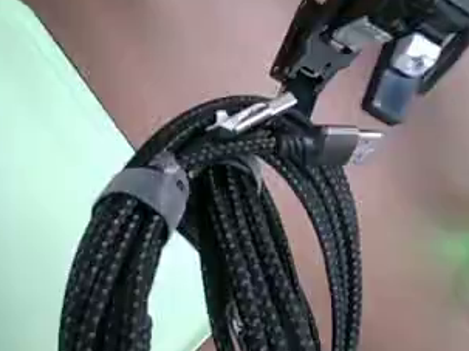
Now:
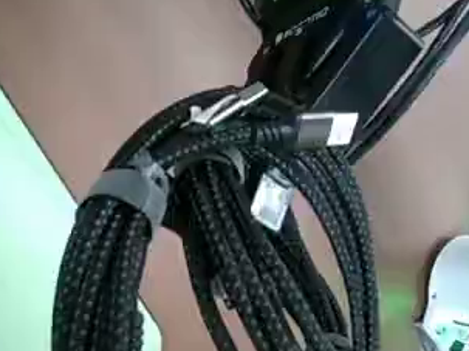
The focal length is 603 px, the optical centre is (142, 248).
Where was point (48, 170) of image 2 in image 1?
[110, 128]
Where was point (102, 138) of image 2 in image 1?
[162, 92]
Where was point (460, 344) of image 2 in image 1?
out of view
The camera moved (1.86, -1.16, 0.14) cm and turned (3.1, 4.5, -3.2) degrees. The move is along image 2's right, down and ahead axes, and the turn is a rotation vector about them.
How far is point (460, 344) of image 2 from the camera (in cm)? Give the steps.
Match in image 1: out of view, so can't triangulate
Depth ≈ 84.8 cm
